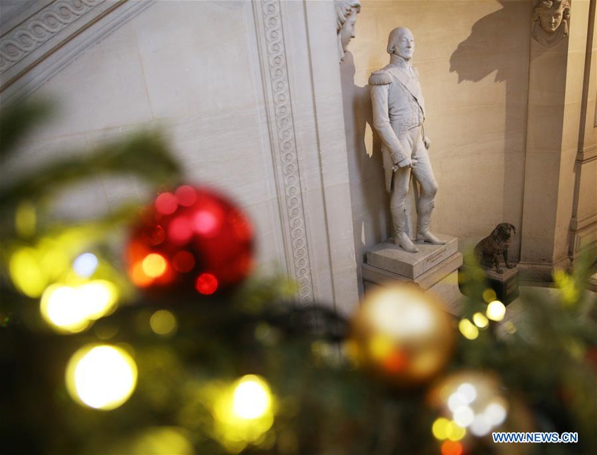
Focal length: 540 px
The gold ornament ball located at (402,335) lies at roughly 0.35 metres from the camera.
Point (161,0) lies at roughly 0.61 metres from the camera.
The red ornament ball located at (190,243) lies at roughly 0.41 metres from the camera.
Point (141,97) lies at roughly 0.61 metres from the camera.
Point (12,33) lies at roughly 0.54 metres from the camera.
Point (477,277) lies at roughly 0.39 metres from the camera.
